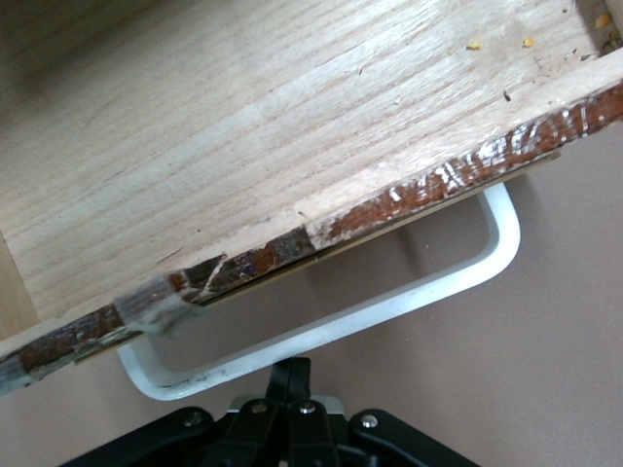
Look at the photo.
**Would you say the white handle at pixel (389, 301) lies more than 20 cm from where the camera is? (Y/N)**
N

**What distance separates the point at (212, 176) from the camera?**
18.4 cm

**distance the point at (105, 241) and the white handle at pixel (389, 301)**
15.0 cm

**How much distance lies between the point at (45, 175) and the point at (428, 39), point to point?**
20.9 cm

